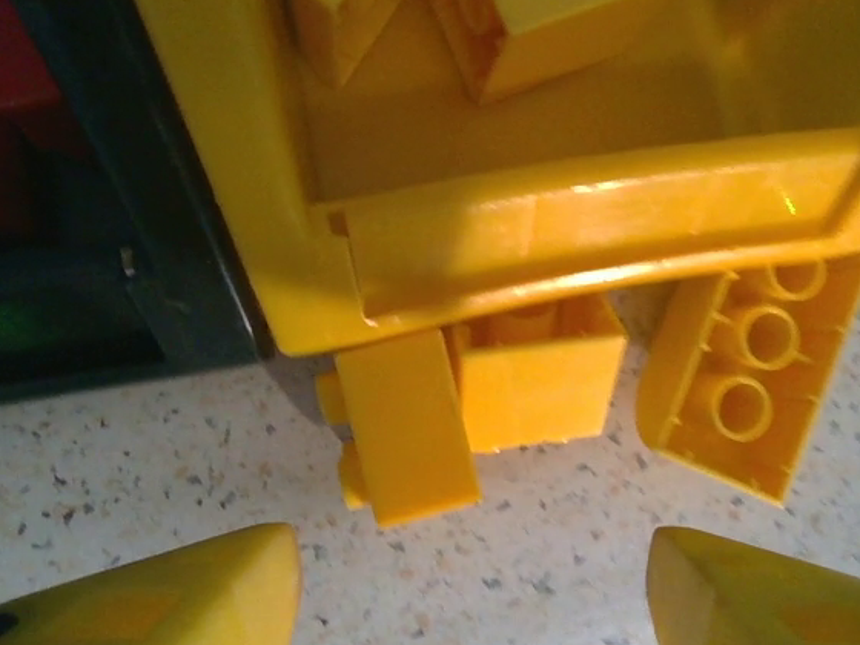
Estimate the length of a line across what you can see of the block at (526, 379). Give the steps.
Actual size ≈ 3.2 cm
Endpoints: (459, 394), (622, 358)
Size in pixels = √((622 − 459)² + (394 − 358)²) = 167 px
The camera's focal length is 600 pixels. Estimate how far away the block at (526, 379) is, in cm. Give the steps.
Depth = focal length × actual size ÷ size in pixels = 600 × 3.2 ÷ 167 = 11.5 cm
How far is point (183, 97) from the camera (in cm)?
6.4
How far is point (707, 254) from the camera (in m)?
0.109
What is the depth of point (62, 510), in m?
0.123
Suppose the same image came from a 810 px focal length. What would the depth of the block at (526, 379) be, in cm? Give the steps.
Depth = focal length × actual size ÷ size in pixels = 810 × 3.2 ÷ 167 = 15.5 cm
